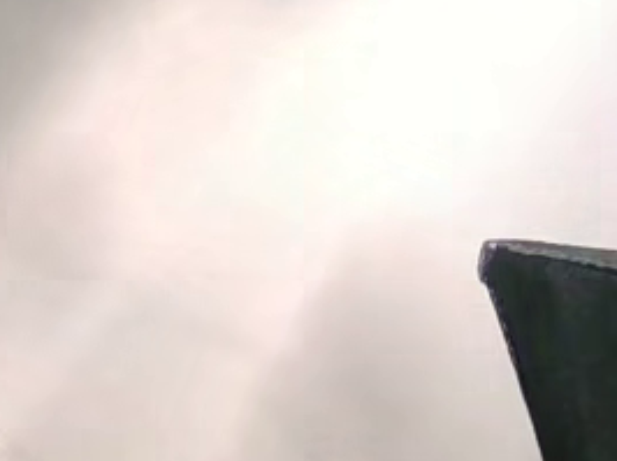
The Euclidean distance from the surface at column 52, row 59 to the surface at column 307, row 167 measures 0.073m.
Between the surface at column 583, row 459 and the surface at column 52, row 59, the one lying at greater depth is the surface at column 52, row 59.
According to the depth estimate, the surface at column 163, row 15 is 0.246m from the camera.
